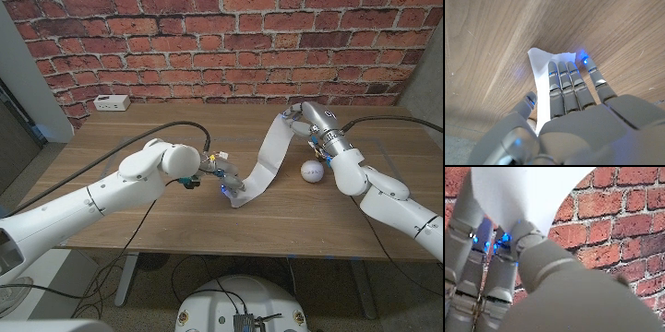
the depth at the spot at pixel (656, 235)? -> 39.8 in
The spot at pixel (556, 219) or the spot at pixel (598, 235): which one is farther away from the camera? -> the spot at pixel (598, 235)
Please determine how far apart the spot at pixel (575, 227) and the spot at pixel (656, 235) are. -> 15.0 in
What distance is there between the spot at pixel (598, 235) and the spot at pixel (660, 278)? -> 15.2 in
How far is the spot at pixel (660, 278) from where the picture was taken? -> 42.2 in
Need the farther of the spot at pixel (464, 239) and the spot at pixel (589, 234) from the camera. -> the spot at pixel (589, 234)
Estimate how far the spot at pixel (556, 219) lies from the spot at pixel (464, 239) in the physical scene. -> 22.8 in
For this image, is the spot at pixel (575, 227) less than 58 in away from the camera? True or false? -> true
